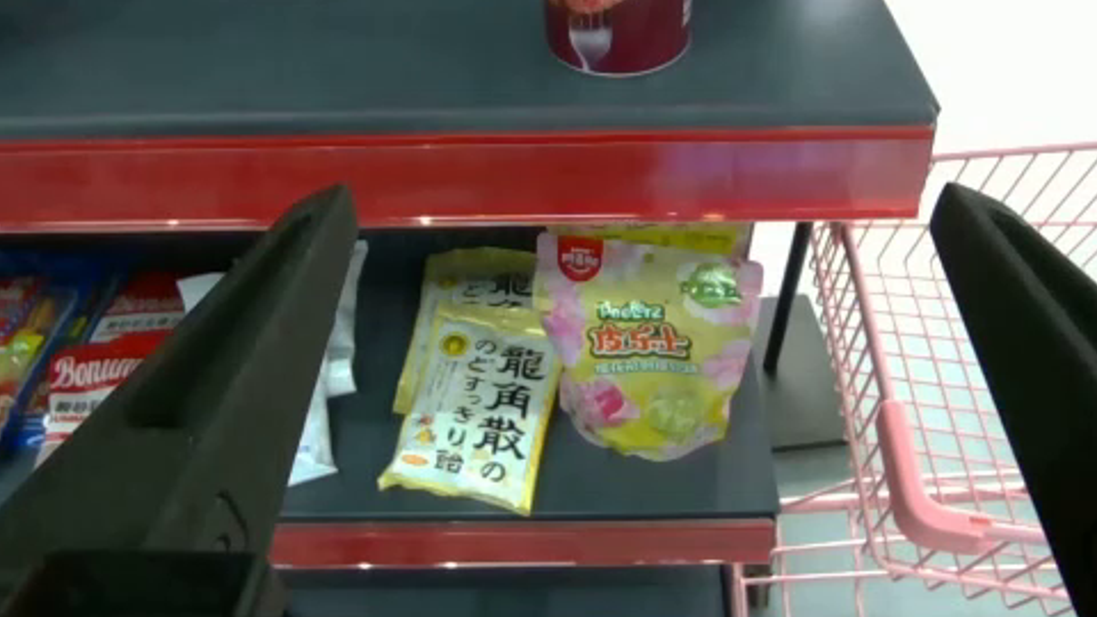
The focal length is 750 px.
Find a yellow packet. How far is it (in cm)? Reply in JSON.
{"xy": [483, 398], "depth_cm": 66.5}
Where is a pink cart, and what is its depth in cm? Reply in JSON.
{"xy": [908, 485], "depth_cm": 41.3}
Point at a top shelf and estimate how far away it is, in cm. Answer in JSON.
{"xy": [357, 30], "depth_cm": 35.9}
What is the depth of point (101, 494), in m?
0.07
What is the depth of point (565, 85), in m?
0.32
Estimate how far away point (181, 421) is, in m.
0.08
